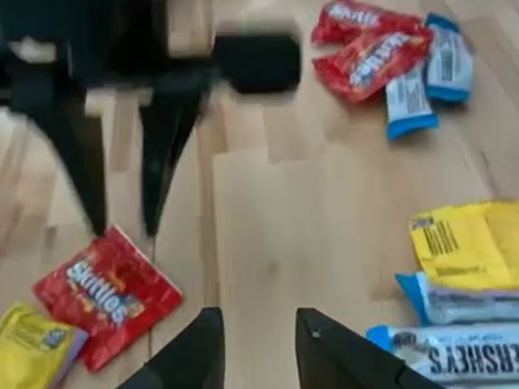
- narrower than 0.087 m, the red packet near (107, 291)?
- Yes
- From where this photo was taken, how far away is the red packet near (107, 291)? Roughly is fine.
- The depth is 29 cm.
